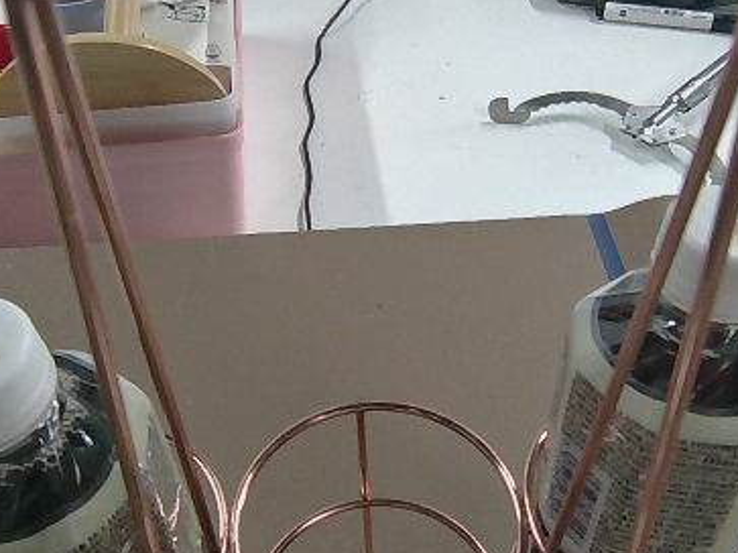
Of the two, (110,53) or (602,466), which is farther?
(110,53)

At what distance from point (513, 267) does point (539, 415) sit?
0.099 meters

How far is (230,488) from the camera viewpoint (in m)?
0.420

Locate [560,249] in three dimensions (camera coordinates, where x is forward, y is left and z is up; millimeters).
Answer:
(525, -106, 15)

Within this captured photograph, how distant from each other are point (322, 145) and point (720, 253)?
652 mm

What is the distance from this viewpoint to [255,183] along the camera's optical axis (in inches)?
28.93

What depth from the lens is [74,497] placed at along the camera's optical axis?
20.8 centimetres

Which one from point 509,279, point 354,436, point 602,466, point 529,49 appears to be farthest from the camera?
point 529,49

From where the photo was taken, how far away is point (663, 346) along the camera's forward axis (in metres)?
0.228

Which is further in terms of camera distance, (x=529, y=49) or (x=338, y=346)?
(x=529, y=49)

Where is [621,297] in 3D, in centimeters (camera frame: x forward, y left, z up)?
(24.6, -6.5, -0.5)

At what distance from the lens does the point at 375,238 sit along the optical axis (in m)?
0.534

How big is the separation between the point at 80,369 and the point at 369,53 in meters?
0.684

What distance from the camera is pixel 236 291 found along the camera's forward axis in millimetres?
507

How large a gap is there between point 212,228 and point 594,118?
0.337 m

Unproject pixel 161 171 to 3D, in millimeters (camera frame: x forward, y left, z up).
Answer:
(621, 137, 69)

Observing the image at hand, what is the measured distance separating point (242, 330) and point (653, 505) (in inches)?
13.36

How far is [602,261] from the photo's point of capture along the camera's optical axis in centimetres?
51.8

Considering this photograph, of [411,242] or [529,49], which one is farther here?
[529,49]

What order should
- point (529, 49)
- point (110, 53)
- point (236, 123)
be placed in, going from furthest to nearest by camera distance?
point (529, 49), point (236, 123), point (110, 53)

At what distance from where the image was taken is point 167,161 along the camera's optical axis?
61.4cm

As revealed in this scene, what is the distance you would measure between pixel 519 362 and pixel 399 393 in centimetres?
6.2

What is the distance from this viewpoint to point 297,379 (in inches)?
18.22
